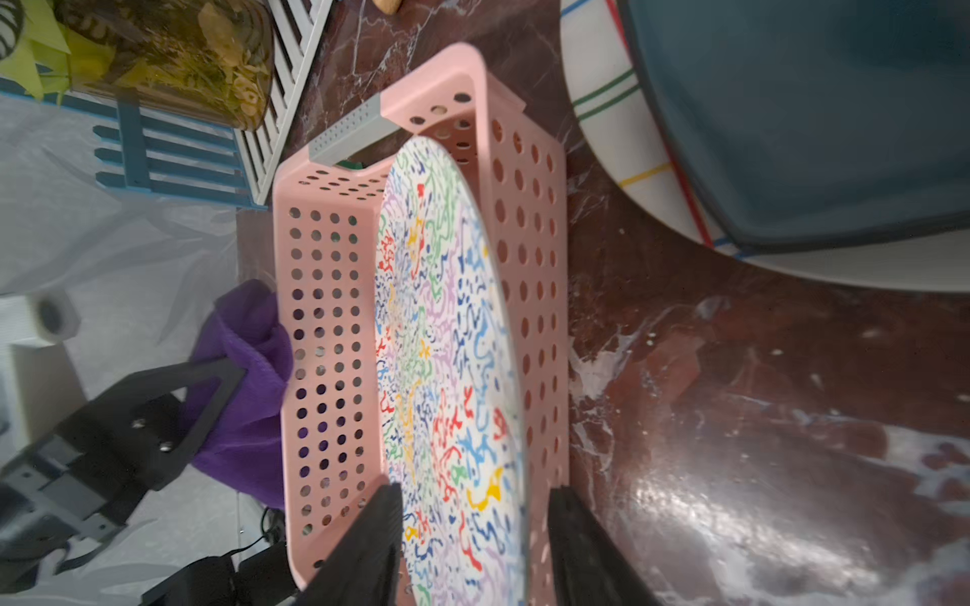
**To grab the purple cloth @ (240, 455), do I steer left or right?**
Left.

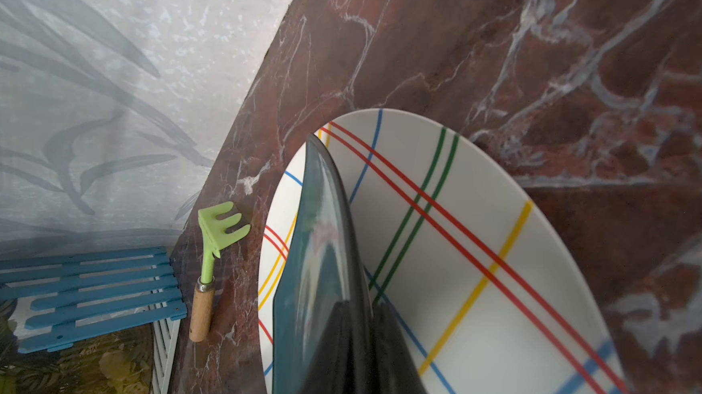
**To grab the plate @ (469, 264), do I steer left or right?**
Right.

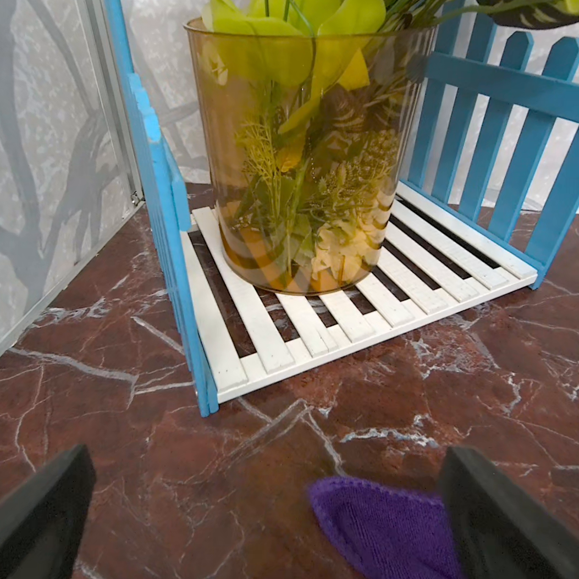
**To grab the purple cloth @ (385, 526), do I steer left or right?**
Right.

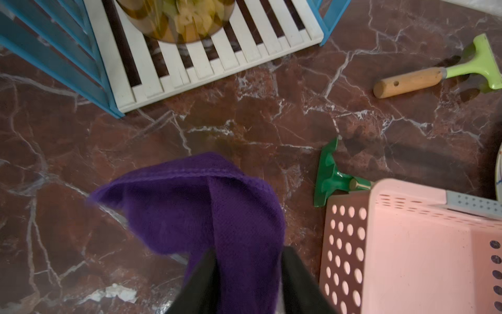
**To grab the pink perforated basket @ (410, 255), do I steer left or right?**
Right.

